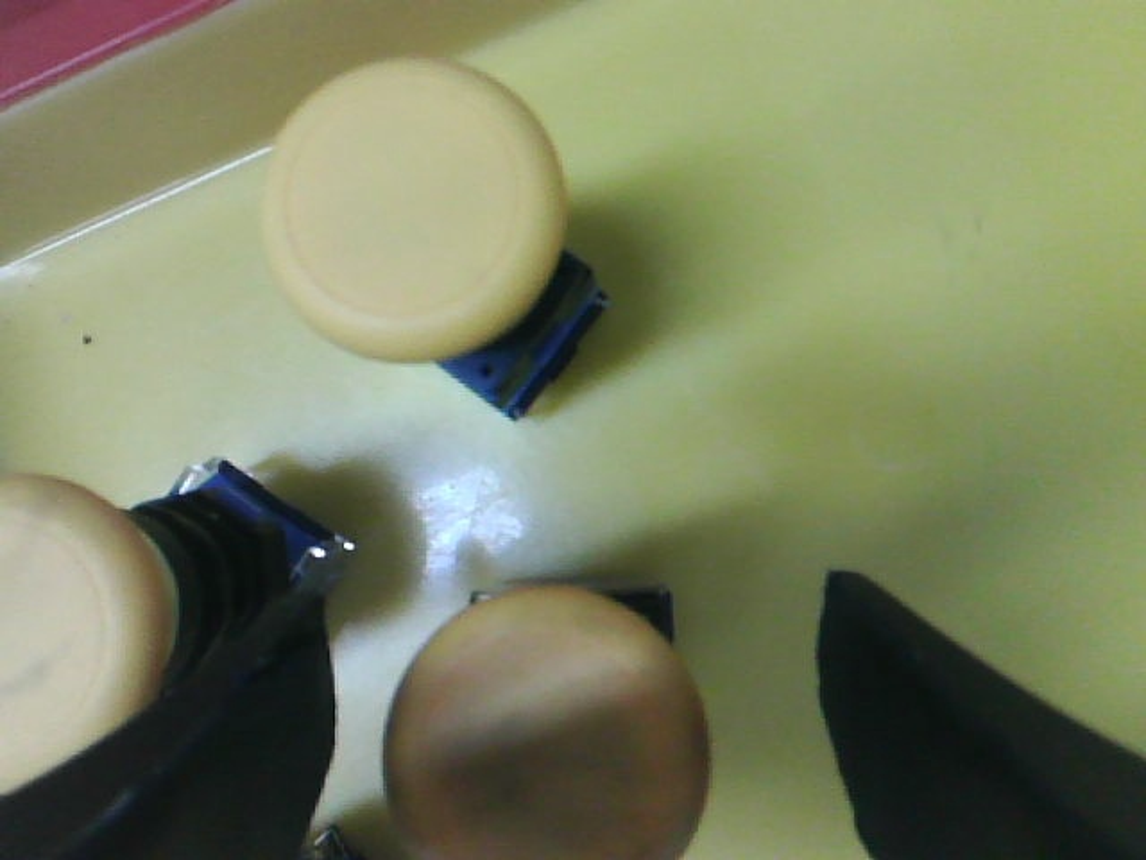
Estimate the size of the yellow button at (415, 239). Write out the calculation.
Actual size ≈ 4.0 cm
Edge pixels: (415, 58), (415, 359)
Size in pixels = 359 - 58 = 301 px
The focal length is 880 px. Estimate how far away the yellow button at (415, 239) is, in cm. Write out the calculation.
Distance from the camera = focal length × actual size / size in pixels = 880 × 4.0 / 301 = 11.7 cm
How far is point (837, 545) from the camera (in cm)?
17.7
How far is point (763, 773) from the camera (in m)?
0.173
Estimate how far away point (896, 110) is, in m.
0.187
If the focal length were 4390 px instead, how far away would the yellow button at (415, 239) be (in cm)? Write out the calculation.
Distance from the camera = focal length × actual size / size in pixels = 4390 × 4.0 / 301 = 58.3 cm
